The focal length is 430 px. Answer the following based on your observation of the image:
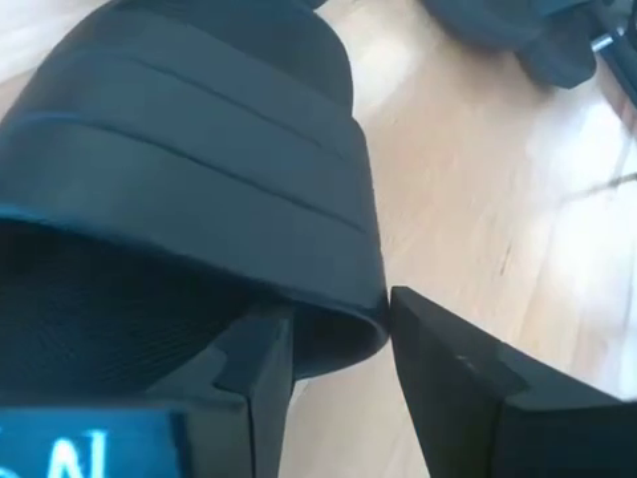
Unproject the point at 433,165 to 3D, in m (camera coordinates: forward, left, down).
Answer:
(0.244, -0.063, -0.041)

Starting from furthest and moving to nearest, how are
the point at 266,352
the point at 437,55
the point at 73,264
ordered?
1. the point at 437,55
2. the point at 73,264
3. the point at 266,352

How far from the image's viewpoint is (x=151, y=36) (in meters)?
0.105

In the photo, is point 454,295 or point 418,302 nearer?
point 418,302

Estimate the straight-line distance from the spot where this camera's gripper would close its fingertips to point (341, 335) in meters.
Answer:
0.010

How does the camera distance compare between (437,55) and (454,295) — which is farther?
(437,55)

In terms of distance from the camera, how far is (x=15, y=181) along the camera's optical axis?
0.244ft

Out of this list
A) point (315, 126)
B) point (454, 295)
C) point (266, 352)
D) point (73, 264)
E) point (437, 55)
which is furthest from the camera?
point (437, 55)

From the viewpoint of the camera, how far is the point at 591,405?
0.153 ft

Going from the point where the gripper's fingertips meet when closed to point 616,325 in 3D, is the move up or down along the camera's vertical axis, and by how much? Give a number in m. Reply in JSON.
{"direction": "down", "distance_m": 0.044}

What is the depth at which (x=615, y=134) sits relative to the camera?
1.395 ft

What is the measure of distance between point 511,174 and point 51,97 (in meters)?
0.276

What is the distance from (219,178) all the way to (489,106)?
0.849 feet

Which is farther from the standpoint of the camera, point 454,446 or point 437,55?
point 437,55

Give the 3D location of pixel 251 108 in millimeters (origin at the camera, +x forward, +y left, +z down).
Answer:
(111, 18, -34)

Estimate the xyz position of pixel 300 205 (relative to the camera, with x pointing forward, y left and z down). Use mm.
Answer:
(104, 5, -8)

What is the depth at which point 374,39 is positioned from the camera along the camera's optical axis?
244 mm

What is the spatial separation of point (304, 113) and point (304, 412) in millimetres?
106

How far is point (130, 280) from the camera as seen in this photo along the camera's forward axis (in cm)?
9.8

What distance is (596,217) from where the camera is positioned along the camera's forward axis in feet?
1.153

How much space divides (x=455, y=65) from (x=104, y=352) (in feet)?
0.913

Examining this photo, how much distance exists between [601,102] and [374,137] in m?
0.328

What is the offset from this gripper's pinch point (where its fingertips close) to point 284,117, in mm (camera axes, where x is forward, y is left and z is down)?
(7, 12, -51)

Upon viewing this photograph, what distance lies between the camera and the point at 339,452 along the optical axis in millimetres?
163

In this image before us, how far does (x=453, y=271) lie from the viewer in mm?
231

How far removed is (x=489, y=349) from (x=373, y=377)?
4.58 inches

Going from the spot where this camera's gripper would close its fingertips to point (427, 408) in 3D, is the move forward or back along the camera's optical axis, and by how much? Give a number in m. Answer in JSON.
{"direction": "back", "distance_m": 0.028}
